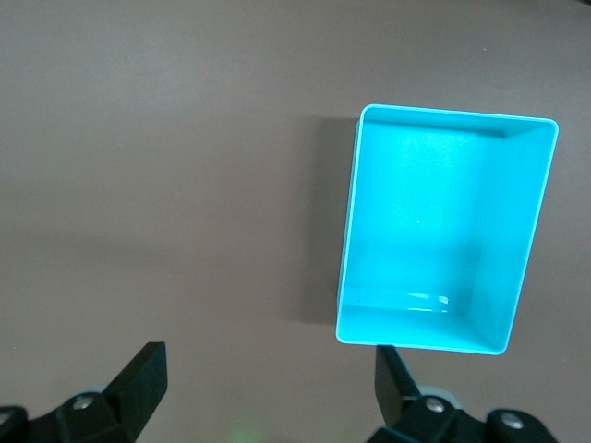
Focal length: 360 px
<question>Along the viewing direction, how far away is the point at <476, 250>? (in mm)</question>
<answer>around 574 mm</answer>
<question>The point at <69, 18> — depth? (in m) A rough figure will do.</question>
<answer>around 0.52 m</answer>
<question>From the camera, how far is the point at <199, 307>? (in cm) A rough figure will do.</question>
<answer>around 60 cm</answer>
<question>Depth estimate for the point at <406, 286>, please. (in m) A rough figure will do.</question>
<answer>around 0.59 m</answer>
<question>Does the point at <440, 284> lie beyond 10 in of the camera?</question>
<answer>yes</answer>
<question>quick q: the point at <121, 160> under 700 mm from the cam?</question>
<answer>yes</answer>
